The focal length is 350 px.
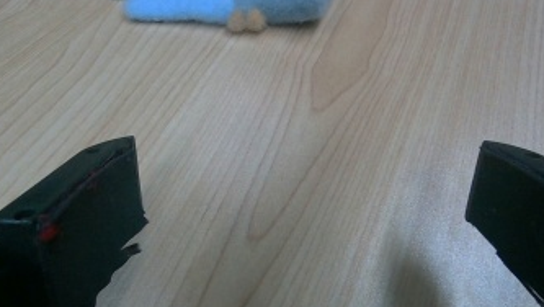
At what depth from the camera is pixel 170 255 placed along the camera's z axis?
0.383 feet

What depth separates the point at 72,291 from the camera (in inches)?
2.64

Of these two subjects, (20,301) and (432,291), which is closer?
(20,301)

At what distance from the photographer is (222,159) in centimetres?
13.5

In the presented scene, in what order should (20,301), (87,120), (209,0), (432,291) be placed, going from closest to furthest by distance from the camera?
(20,301) < (432,291) < (87,120) < (209,0)

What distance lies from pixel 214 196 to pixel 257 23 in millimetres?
90

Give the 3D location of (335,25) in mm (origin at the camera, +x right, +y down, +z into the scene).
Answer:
(31, -63, 172)

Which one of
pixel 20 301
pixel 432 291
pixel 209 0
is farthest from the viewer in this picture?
pixel 209 0

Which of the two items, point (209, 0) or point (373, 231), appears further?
point (209, 0)

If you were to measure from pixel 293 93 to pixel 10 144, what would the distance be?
0.119 meters

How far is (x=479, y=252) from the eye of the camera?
0.112m

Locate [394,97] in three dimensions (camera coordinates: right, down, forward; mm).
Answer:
(51, -24, 146)

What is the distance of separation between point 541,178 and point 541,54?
0.396 feet

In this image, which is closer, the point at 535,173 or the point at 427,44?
the point at 535,173

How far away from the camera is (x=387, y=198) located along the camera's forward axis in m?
0.123

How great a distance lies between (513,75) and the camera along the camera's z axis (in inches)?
5.88

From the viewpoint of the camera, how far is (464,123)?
13.8 centimetres

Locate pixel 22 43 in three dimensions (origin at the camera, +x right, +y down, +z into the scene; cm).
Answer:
(-12.9, -5.7, 17.8)

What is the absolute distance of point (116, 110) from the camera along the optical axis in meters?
0.151

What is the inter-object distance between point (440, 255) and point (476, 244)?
0.013 m

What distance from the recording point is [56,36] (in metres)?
0.179

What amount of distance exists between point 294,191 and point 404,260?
41 mm

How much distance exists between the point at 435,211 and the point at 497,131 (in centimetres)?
4.5
